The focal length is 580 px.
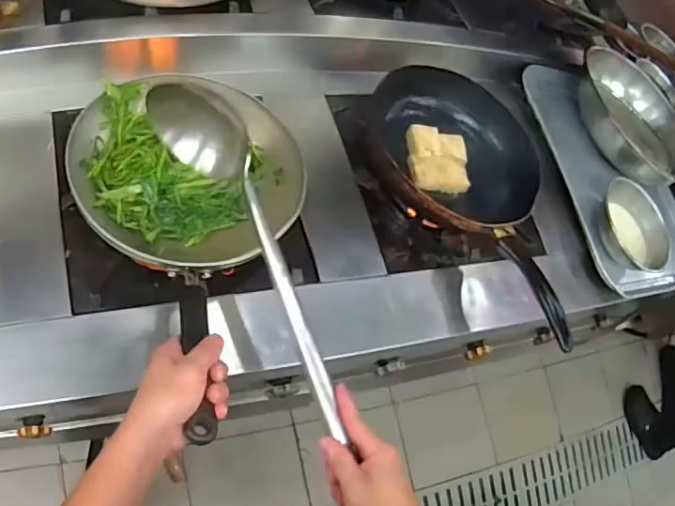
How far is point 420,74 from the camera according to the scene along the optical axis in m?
0.88

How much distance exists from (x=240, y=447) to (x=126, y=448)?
957 millimetres

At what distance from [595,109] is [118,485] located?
39.39 inches

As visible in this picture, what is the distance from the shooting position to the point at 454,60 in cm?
108.8

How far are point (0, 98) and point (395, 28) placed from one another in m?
0.75

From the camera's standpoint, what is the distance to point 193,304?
55.4cm

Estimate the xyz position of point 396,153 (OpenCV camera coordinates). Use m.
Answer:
(0.090, -0.146, 0.848)

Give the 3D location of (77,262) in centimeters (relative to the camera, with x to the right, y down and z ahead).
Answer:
(-30.0, 0.8, 62.6)

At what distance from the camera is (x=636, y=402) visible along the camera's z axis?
192.1 centimetres

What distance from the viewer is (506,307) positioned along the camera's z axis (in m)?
0.83

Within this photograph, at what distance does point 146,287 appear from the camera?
2.150 feet

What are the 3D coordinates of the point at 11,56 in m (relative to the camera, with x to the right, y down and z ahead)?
(-0.445, -0.299, 0.703)

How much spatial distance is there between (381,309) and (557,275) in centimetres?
36.1

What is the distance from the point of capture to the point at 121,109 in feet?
2.22

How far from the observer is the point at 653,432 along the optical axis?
193.6 cm

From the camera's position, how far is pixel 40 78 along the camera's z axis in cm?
73.8
